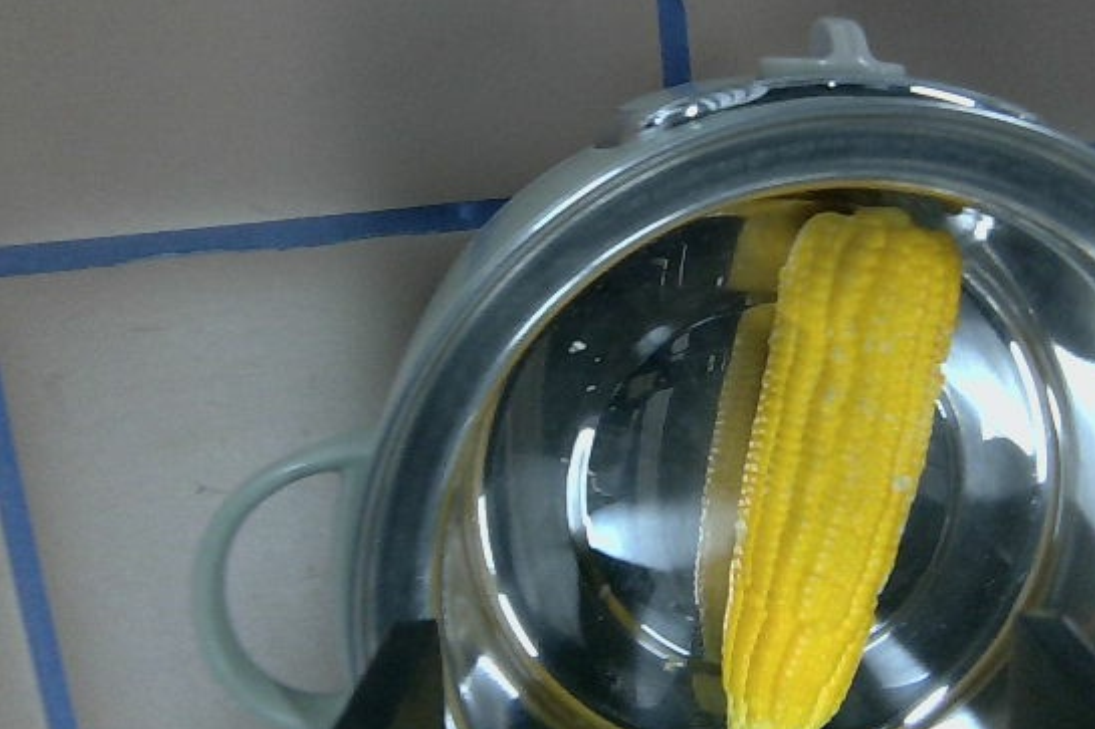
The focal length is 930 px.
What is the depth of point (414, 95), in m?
0.32
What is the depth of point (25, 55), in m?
0.30
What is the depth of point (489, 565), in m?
0.27
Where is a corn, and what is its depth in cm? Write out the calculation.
Location: (870, 282)
Edges: (741, 481), (907, 512)
Size in the image = √((907 - 741)² + (512 - 481)²) = 169 px
True size ≈ 4.5 cm
Depth = focal length × true size / size in the image = 930 × 4.5 / 169 = 24.8 cm
